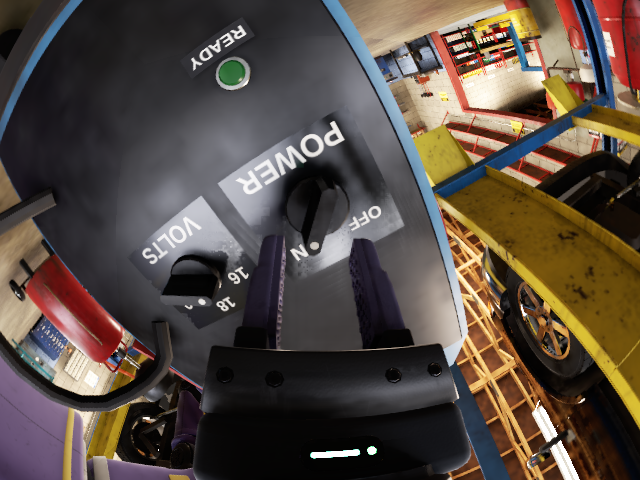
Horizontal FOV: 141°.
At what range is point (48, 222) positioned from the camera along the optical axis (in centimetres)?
15.1

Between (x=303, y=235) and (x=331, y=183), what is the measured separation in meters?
0.037

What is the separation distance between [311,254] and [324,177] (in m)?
0.047

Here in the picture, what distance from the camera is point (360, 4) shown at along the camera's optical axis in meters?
0.951

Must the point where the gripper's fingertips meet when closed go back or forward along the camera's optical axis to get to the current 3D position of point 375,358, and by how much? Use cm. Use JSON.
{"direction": "back", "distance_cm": 6.5}

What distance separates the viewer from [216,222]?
171 mm

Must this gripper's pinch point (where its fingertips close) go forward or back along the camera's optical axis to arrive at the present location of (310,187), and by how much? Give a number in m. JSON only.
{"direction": "forward", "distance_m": 0.026}

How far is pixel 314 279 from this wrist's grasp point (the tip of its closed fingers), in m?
0.077

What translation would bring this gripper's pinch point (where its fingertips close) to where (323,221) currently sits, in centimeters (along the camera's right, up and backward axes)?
(0.3, 1.5, -1.3)

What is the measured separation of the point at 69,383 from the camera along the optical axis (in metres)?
3.441

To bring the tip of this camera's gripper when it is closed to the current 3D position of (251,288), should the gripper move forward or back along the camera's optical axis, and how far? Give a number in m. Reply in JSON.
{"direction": "back", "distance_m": 0.036}

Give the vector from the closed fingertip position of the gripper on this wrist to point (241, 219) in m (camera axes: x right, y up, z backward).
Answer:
(-0.053, 0.019, -0.043)

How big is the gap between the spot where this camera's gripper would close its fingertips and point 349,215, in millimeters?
56

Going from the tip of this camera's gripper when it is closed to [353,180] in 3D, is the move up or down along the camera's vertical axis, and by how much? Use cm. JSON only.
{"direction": "up", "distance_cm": 4.3}

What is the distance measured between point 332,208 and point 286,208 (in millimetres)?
36

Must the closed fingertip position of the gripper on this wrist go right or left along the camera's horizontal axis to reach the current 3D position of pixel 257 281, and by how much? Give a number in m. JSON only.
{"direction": "left", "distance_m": 0.023}

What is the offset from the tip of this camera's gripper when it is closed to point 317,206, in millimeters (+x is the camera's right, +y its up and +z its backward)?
(0, 23, -9)

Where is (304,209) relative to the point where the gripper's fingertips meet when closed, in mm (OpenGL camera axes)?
(-9, 24, -33)

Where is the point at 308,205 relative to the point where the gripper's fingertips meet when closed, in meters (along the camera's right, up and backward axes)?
(-0.006, 0.026, -0.031)

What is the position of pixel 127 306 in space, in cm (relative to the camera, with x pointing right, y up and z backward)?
(-19.1, -6.6, -20.3)
